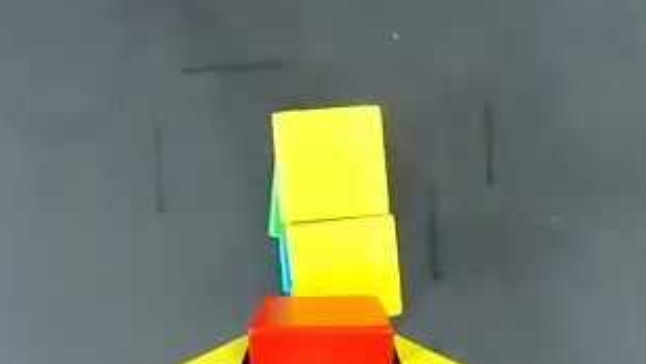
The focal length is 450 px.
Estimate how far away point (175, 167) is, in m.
0.204
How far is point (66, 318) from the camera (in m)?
0.198
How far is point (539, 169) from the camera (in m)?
0.220
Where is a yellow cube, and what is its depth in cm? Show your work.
Pixel: (327, 148)
Edge pixels: (326, 107), (335, 219)
Apparent size = √((335 - 326)² + (219 - 107)²) = 112 px
Physical size ≈ 3.0 cm
Distance = focal length · physical size / apparent size = 450 · 3.0 / 112 = 12.1 cm
